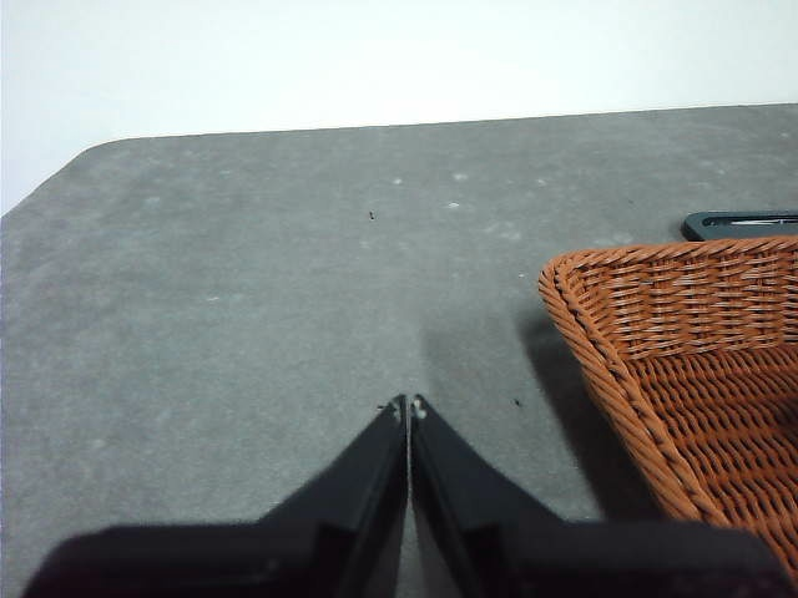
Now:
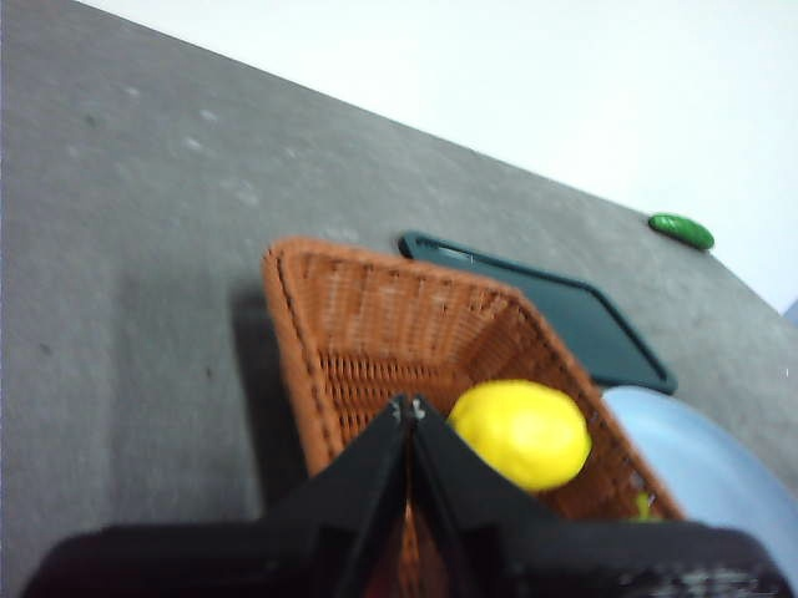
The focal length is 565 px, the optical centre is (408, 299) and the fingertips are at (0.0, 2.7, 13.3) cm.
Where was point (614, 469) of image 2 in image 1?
out of view
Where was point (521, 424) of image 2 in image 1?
out of view
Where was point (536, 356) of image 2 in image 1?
out of view
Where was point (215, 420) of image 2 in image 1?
[536, 447]
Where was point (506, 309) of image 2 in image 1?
out of view
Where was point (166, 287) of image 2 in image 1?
[461, 333]
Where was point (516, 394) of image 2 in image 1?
out of view
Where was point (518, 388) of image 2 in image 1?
out of view
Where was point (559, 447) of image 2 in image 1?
out of view
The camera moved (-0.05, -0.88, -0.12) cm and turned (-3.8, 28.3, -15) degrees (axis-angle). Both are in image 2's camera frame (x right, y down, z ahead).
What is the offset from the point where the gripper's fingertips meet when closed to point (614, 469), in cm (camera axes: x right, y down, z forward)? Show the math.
In image 1: out of view, so can't triangulate
Depth ≈ 31.4 cm
Right of the camera ≈ 11.3 cm
Down from the camera ≈ 9.4 cm
Offset = (right, down, depth) - fingertips = (11.3, 9.4, 31.4) - (0.0, 2.7, 13.3) = (11.3, 6.7, 18.1) cm
If I closed now, would that point be between the fingertips? no
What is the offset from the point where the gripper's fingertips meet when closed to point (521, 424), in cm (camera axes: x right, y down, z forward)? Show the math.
In image 1: out of view, so can't triangulate
Depth ≈ 27.9 cm
Right of the camera = (x - centre x) * depth / focal length = (521 - 408) * 27.9 / 565 = 5.6 cm
Down from the camera = (y - centre y) * depth / focal length = (424 - 299) * 27.9 / 565 = 6.2 cm
Offset = (right, down, depth) - fingertips = (5.6, 6.2, 27.9) - (0.0, 2.7, 13.3) = (5.6, 3.5, 14.6) cm
If I closed now, would that point be between the fingertips? no
